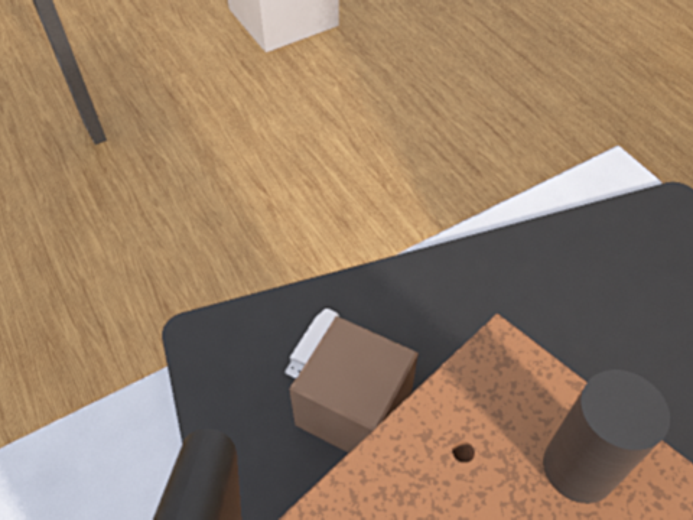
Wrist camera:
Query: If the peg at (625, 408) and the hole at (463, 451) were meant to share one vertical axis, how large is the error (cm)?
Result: 3.6 cm.
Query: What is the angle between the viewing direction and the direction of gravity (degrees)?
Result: 36 degrees.
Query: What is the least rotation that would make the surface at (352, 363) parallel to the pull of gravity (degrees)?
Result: 90 degrees.
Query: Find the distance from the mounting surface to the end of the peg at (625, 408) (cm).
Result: 4.4 cm.
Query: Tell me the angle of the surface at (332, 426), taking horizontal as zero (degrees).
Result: 90 degrees.
